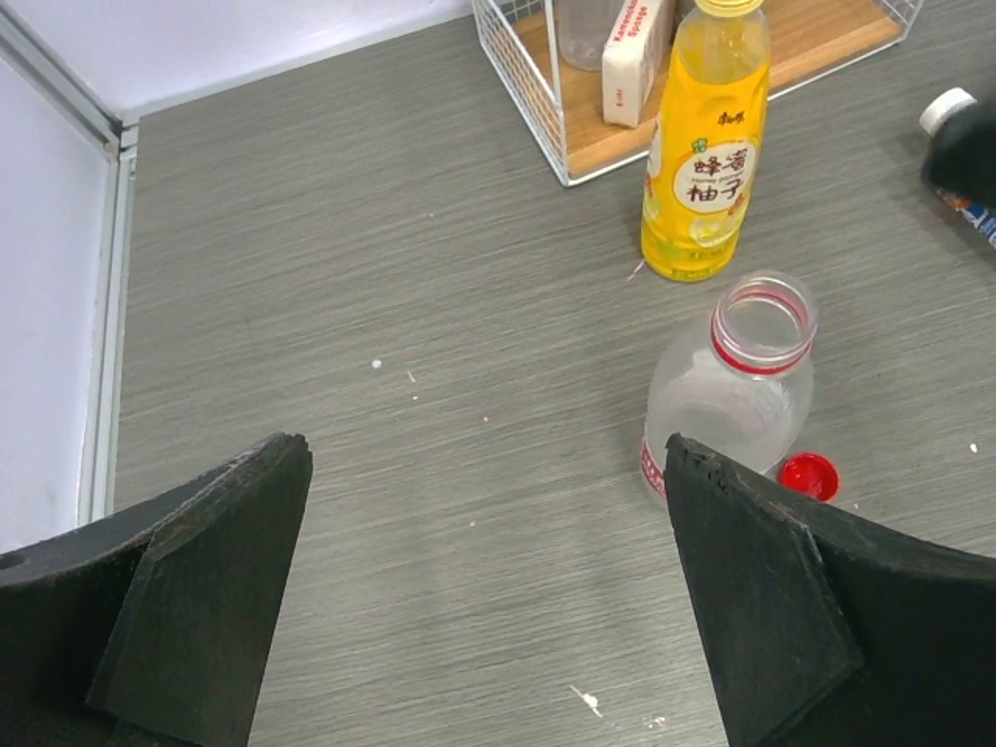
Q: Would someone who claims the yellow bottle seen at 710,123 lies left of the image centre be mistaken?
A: Yes
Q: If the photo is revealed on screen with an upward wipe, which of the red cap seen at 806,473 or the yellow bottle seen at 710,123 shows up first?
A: The red cap
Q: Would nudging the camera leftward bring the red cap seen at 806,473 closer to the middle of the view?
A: No
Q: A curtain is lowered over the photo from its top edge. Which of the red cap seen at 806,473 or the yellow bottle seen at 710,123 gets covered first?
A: The yellow bottle
